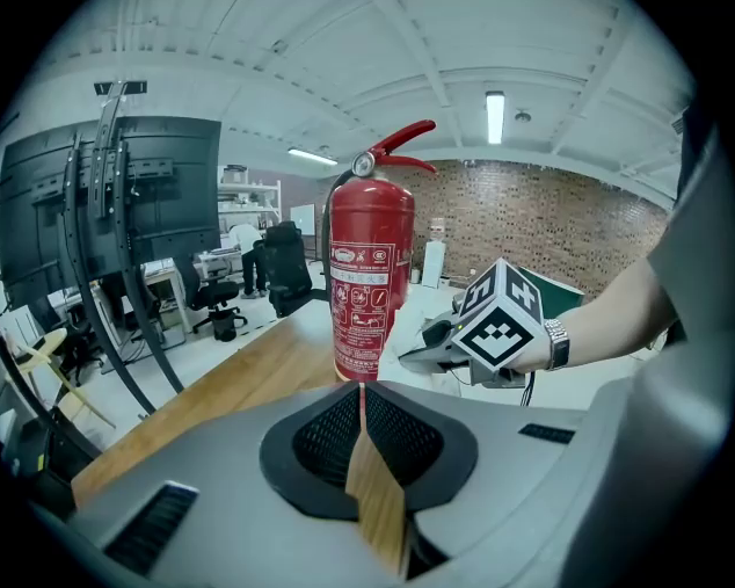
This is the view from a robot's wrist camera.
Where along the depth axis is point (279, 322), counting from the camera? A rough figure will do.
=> 2 ft
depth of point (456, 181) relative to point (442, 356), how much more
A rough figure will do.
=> 8 ft
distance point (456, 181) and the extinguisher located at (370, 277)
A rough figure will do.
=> 12 ft
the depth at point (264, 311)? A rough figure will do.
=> 7 ft
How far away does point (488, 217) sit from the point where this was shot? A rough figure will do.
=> 9 ft
